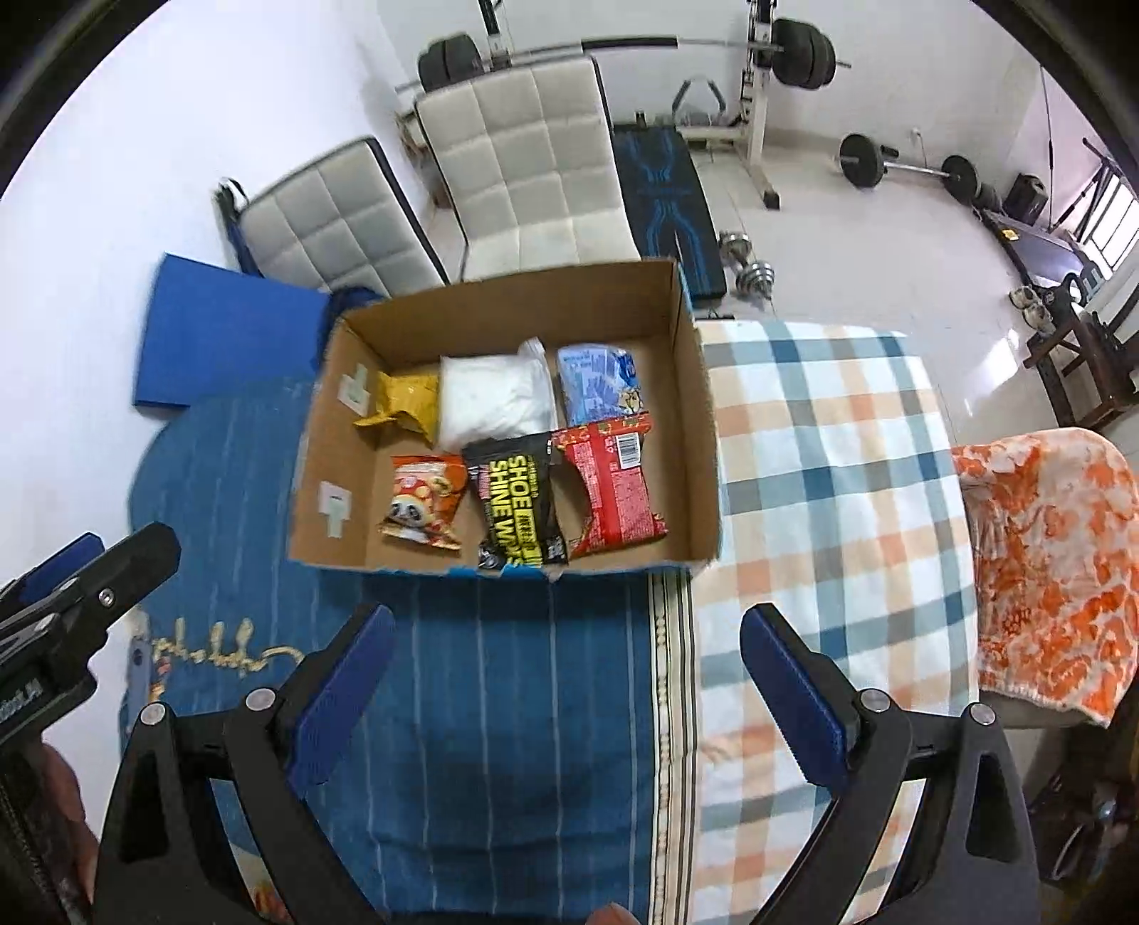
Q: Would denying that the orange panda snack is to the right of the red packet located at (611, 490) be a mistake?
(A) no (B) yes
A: A
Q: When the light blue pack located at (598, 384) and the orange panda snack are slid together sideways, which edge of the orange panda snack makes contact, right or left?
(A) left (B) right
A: B
